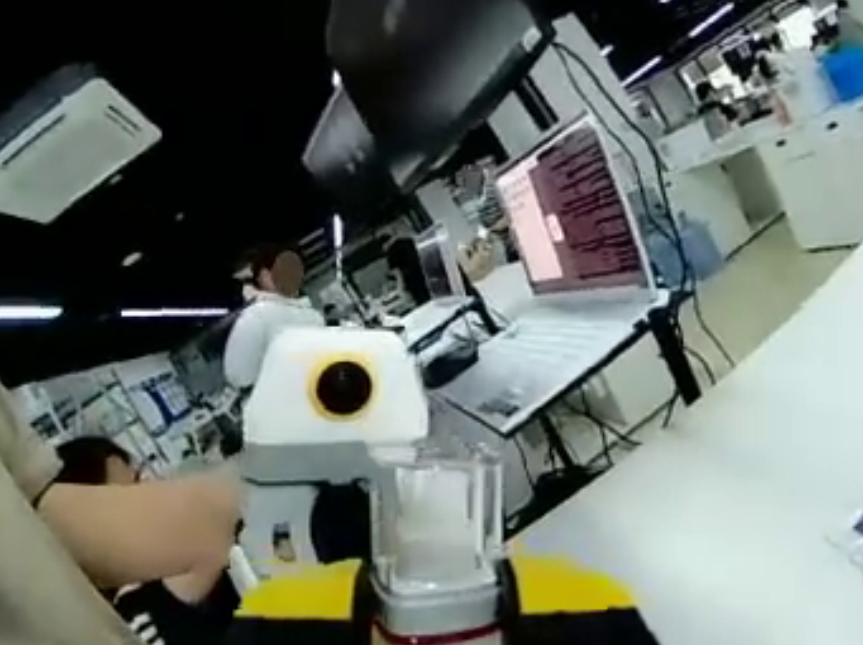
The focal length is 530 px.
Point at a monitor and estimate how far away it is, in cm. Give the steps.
Pixel: (573, 223)
Opposite edges: (544, 145), (595, 290)
Size in pixels = √((595 − 544)² + (290 − 145)²) = 154 px
True size ≈ 21.0 cm
Distance from the camera = focal length × true size / size in pixels = 530 × 21.0 / 154 = 72.3 cm
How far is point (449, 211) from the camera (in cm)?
429.9
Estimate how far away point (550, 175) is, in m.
0.702
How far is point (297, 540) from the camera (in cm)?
17.1
